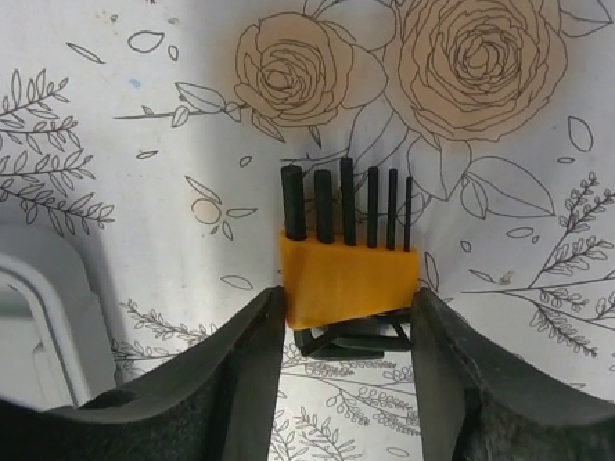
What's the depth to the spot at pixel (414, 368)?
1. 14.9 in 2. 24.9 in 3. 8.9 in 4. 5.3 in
4
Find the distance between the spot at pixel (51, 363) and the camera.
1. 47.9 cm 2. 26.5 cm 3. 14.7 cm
3
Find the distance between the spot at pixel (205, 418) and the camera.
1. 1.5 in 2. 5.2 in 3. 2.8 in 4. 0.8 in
3
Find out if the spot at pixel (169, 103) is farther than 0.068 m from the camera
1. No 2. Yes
2
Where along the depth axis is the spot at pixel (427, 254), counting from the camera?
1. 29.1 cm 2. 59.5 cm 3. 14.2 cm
3
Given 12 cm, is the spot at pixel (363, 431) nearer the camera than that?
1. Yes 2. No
2
